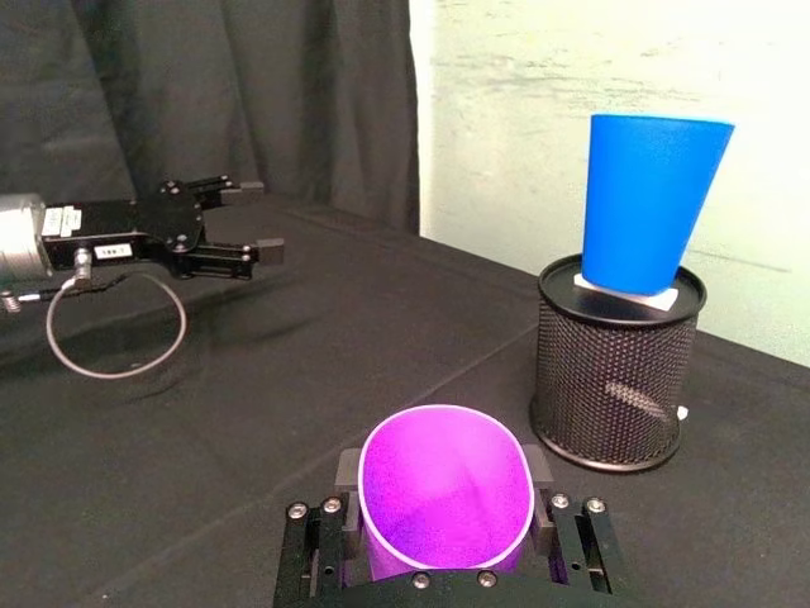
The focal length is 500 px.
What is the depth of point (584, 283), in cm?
27.0
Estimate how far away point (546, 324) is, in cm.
27.1
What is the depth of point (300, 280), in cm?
53.2
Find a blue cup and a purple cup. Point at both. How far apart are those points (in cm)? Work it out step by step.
Blue cup: at (653, 165), depth ≈ 21.7 cm
Purple cup: at (443, 475), depth ≈ 16.8 cm
Offset across the image ≈ 15.3 cm
Depth offset = 21.7 − 16.8 = 4.9 cm
Straight-line distance = √(offset across the image² + depth offset²) = √(15.3² + 4.9²) = 16.1 cm
